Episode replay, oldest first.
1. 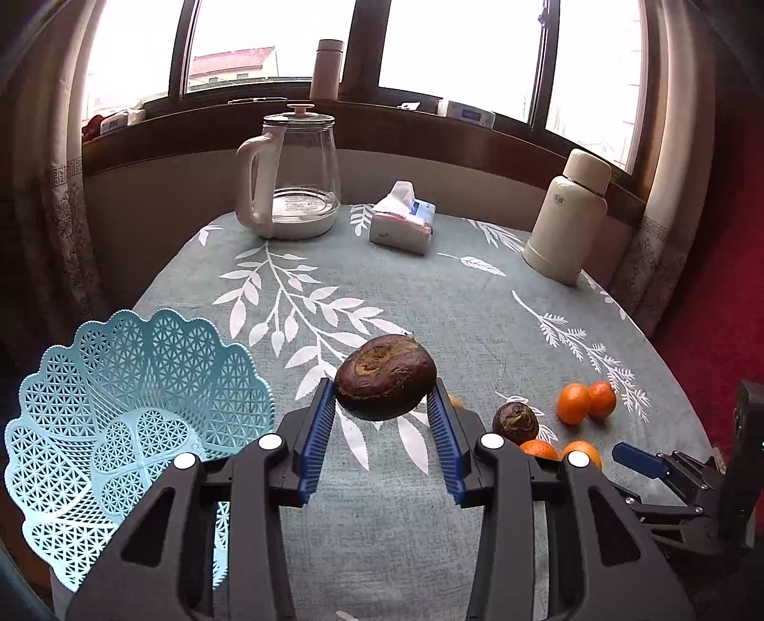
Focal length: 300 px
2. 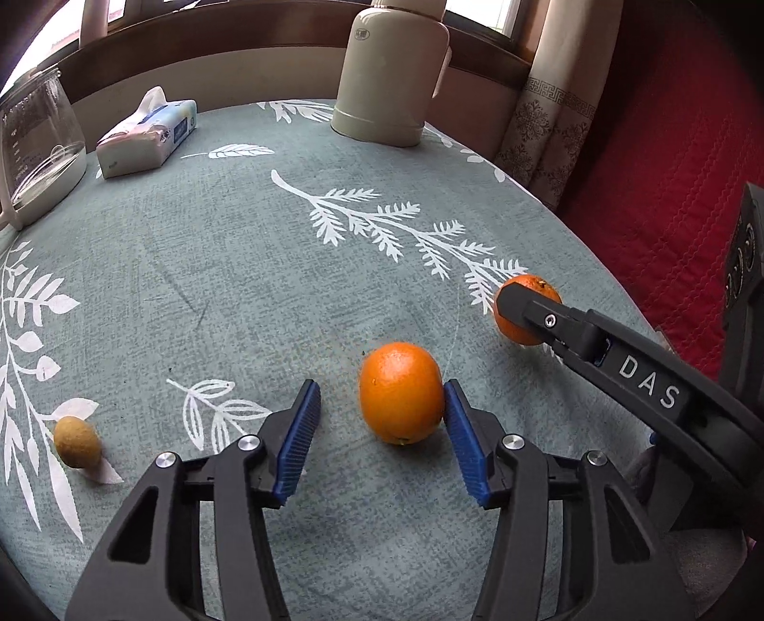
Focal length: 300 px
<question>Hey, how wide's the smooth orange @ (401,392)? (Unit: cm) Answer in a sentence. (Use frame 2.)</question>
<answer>I'd estimate 3.3 cm.</answer>
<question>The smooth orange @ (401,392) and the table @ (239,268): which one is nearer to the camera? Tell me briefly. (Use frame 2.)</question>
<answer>Should be the smooth orange.</answer>
